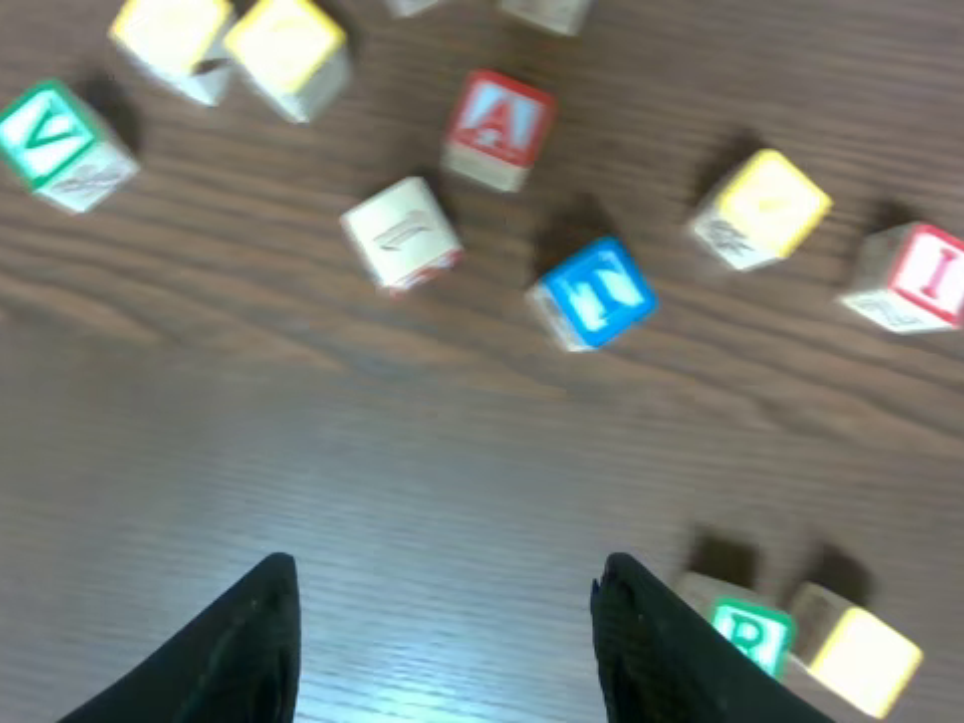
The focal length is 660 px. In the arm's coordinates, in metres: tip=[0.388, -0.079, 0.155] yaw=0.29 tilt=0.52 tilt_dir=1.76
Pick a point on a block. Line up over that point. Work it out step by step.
Block: at (69, 159)
Spot straight below the gripper: (416, 471)
Offset right in the picture ≈ -0.122 m
Offset up in the picture ≈ 0.110 m
Picture right, in the arm's axes = (cos(yaw), sin(yaw)) = (cos(0.29), sin(0.29)) = (0.958, 0.286)
Picture up, in the arm's axes = (-sin(yaw), cos(yaw)) = (-0.286, 0.958)
Move = offset right * picture right + offset up * picture up = -0.122 * (0.958, 0.286) + 0.110 * (-0.286, 0.958) = (-0.148, 0.070) m
Goal = tip + move = (0.388, -0.079) + (-0.148, 0.070) = (0.240, -0.009) m
Distance to move = sqrt((-0.148)^2 + 0.070^2) = 0.164 m
Already lined up (within 0.02 m)? 0.164 >= 0.02, so no
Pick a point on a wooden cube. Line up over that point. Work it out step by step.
Wooden cube: at (860, 659)
Spot straight below the gripper: (416, 471)
Offset right in the picture ≈ 0.159 m
Offset up in the picture ≈ -0.063 m
Picture right, in the arm's axes = (cos(yaw), sin(yaw)) = (cos(0.29), sin(0.29)) = (0.958, 0.286)
Picture up, in the arm's axes = (-sin(yaw), cos(yaw)) = (-0.286, 0.958)
Move = offset right * picture right + offset up * picture up = 0.159 * (0.958, 0.286) + (-0.063) * (-0.286, 0.958) = (0.170, -0.015) m
Goal = tip + move = (0.388, -0.079) + (0.170, -0.015) = (0.558, -0.094) m
Distance to move = sqrt(0.170^2 + (-0.015)^2) = 0.171 m
Already lined up (within 0.02 m)? 0.171 >= 0.02, so no
